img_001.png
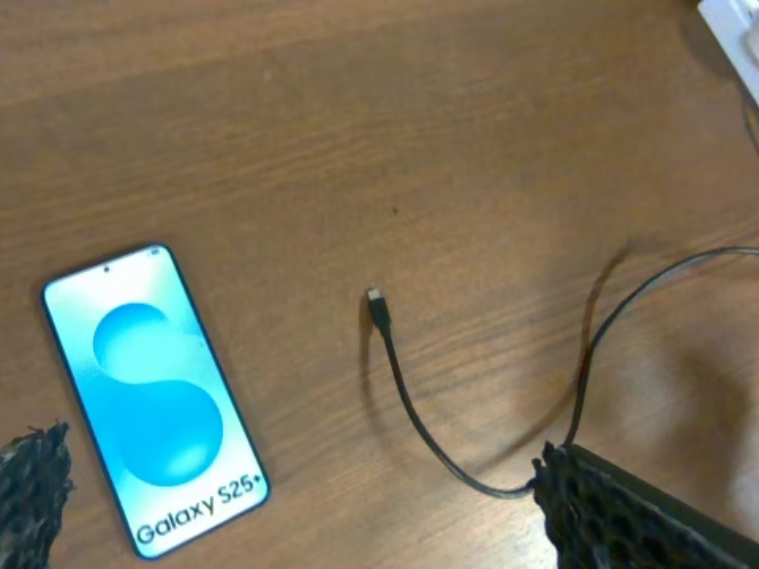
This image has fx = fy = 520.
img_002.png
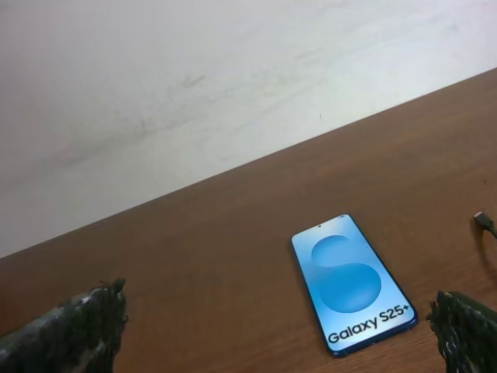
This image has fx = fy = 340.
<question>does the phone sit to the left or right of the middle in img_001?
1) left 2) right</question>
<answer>1</answer>
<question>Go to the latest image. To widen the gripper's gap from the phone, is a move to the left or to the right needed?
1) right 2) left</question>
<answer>2</answer>
